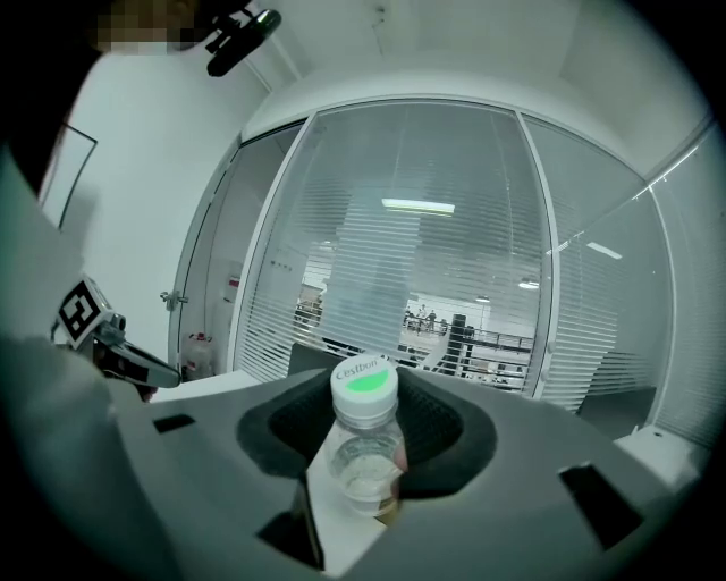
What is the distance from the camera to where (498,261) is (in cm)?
49.3

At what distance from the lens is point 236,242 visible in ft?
5.44

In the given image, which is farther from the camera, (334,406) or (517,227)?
(517,227)

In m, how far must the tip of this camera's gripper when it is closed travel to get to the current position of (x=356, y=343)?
0.53

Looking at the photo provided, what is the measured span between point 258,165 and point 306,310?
221.4 centimetres

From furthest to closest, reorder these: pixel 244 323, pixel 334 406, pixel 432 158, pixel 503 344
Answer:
pixel 244 323
pixel 432 158
pixel 503 344
pixel 334 406

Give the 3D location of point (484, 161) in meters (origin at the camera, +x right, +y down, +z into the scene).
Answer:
(0.506, -0.524, 0.542)

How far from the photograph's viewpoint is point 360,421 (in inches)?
3.05

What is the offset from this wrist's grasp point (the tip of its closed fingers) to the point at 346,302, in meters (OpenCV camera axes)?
(-0.064, 0.012, 0.530)

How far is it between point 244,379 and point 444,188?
3.745 feet

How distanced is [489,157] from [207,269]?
2.37 metres

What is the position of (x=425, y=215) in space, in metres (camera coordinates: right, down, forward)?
(0.224, -0.260, 0.587)

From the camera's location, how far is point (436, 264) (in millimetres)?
561

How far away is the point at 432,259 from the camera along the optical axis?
56.6cm

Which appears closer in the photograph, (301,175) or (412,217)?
(412,217)

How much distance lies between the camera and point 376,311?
603 mm

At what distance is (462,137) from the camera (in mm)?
581

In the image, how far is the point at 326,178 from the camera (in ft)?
2.41

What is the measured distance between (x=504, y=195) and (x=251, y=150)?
100.56 inches

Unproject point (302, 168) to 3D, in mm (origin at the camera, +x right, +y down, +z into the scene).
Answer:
(-343, -633, 791)

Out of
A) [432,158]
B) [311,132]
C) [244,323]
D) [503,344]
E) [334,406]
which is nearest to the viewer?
[334,406]

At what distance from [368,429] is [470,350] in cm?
55.3

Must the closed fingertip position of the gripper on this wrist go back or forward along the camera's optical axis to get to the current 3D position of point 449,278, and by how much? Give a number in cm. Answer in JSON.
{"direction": "forward", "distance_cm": 43.6}

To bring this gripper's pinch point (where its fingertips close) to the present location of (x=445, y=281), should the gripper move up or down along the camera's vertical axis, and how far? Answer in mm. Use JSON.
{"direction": "up", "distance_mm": 64}

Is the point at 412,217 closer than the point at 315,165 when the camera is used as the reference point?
Yes

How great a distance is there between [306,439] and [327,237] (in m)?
0.69

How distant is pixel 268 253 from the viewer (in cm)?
77.3
